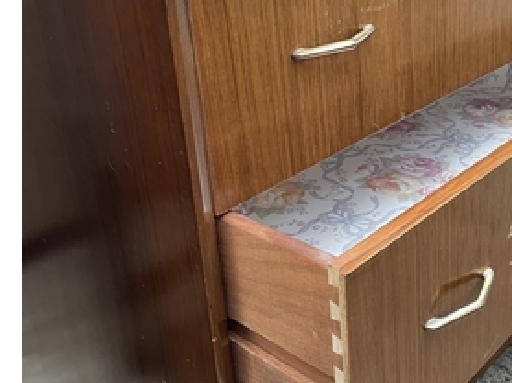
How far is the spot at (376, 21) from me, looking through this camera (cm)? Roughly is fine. 111
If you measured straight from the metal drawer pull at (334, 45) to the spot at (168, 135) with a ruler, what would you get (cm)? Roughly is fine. 19
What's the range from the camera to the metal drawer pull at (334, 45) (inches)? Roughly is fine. 41
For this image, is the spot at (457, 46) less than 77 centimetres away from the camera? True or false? false
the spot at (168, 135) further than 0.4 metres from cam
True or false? true
